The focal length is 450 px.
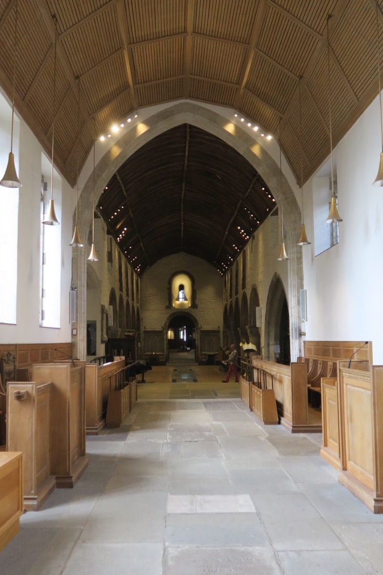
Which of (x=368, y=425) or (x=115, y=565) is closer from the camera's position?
(x=115, y=565)

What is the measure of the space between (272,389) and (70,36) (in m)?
6.45

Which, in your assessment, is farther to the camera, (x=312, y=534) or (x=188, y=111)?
(x=188, y=111)

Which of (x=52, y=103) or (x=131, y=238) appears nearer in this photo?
(x=52, y=103)

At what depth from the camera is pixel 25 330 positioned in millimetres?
7183

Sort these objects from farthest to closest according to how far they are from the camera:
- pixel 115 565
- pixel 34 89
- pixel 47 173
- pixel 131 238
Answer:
1. pixel 131 238
2. pixel 47 173
3. pixel 34 89
4. pixel 115 565

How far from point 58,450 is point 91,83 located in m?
7.22

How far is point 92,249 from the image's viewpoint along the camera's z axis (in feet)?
27.2

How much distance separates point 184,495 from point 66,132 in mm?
7549

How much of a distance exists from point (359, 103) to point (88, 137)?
18.8ft

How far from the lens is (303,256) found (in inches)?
422

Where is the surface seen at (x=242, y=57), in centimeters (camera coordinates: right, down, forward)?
(100, -454, 902)

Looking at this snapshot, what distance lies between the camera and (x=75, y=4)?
684 centimetres

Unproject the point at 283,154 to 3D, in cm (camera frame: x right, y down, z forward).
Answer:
(220, -319, 1089)

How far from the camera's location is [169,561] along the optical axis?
8.33 feet

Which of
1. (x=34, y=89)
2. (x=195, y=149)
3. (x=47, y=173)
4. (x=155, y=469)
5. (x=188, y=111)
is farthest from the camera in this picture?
(x=195, y=149)

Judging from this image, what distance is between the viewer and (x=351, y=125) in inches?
310

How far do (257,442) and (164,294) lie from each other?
22.3 metres

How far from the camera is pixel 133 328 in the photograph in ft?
78.2

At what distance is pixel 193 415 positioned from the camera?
7.57 meters

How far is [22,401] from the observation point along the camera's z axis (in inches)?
136

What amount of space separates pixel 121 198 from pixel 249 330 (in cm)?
737

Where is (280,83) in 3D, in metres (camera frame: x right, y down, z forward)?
(1.74, -4.02, 9.00)
